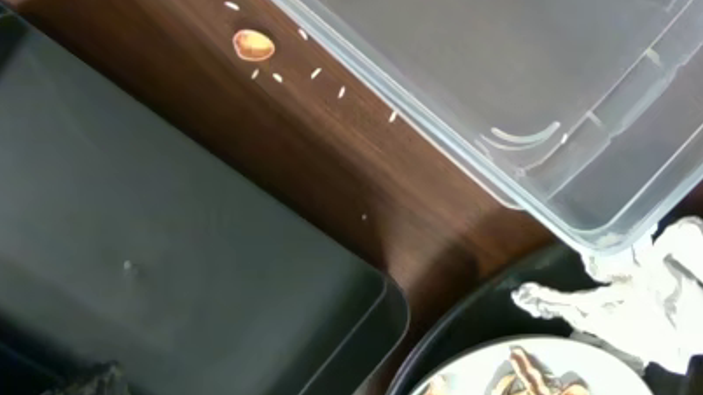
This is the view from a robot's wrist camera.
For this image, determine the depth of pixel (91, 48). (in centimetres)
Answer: About 30.5 centimetres
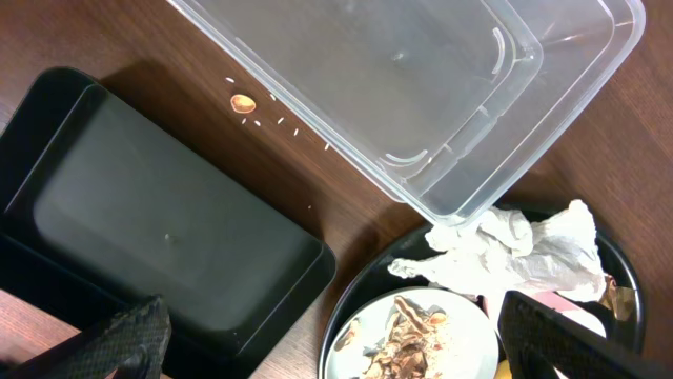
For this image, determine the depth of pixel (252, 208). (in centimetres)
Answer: About 32.0 centimetres
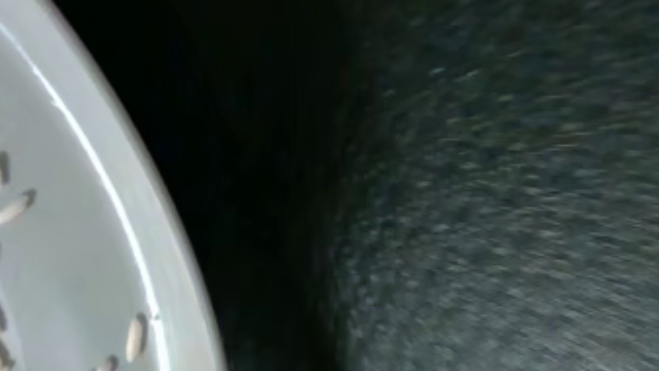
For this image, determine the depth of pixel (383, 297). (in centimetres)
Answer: About 9.5 centimetres
